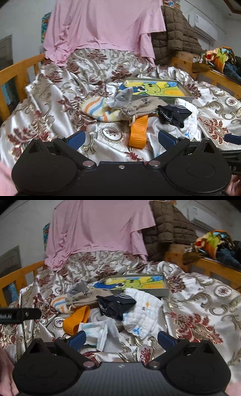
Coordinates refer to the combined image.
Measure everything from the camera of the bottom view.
### What is the distance between the camera and the crinkly white packet at (101, 334)?
23.1 cm

### Give me the range from the camera to the surface at (162, 255).
86.4 cm

### What's the depth to the surface at (176, 265)?
71.1 cm

### the depth at the surface at (207, 295)?
33.2 cm

### Find the distance between the crinkly white packet at (101, 334) and the surface at (162, 379).
20.1 cm

### Between the surface at (162, 379) and the surface at (181, 232), which is further from where the shot was taken?
the surface at (181, 232)

### From the surface at (34, 289), how far is the surface at (176, 265)?
88.8 cm

### Does the surface at (197, 271) lie farther from the camera than the surface at (34, 289)? Reply YES or NO.
YES

